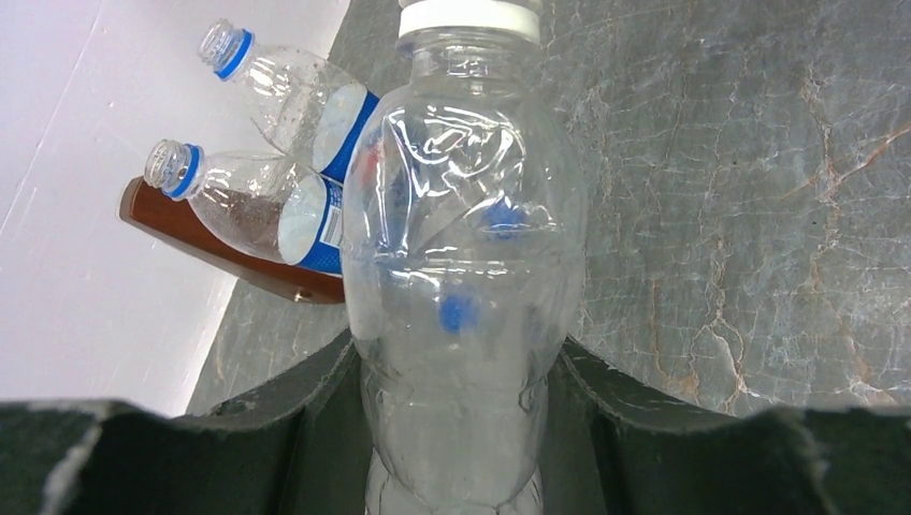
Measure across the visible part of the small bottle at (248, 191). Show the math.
Real size ≈ 5.8 cm
Edges: (236, 249), (257, 154)
Size in the image = √((257 − 236)² + (249 − 154)²) = 97 px
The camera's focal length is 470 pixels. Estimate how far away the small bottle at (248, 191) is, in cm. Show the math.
Depth = focal length × real size ÷ size in the image = 470 × 5.8 ÷ 97 = 28.1 cm
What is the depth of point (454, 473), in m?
0.09
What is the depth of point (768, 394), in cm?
24.7
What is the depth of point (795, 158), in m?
0.27
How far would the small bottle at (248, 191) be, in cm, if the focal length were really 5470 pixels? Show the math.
Depth = focal length × real size ÷ size in the image = 5470 × 5.8 ÷ 97 = 327.1 cm
